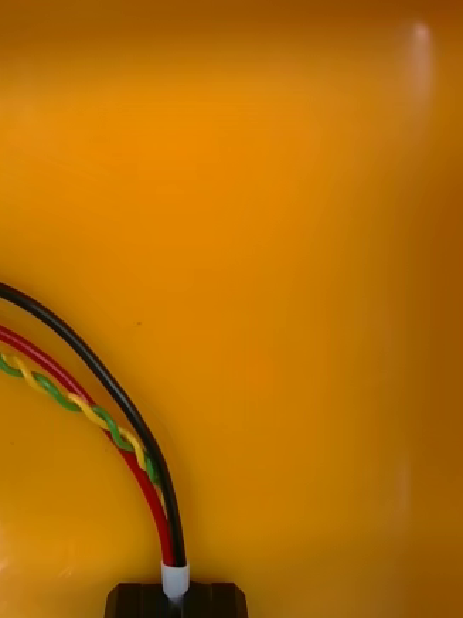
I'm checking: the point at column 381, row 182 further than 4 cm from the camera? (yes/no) Yes.
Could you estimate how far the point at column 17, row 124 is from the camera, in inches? 2.8 in.
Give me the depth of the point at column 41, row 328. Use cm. 8.1 cm.
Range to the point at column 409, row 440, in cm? 9.2 cm.
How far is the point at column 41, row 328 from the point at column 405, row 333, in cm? 5.4 cm.
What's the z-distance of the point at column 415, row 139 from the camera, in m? 0.079 m.
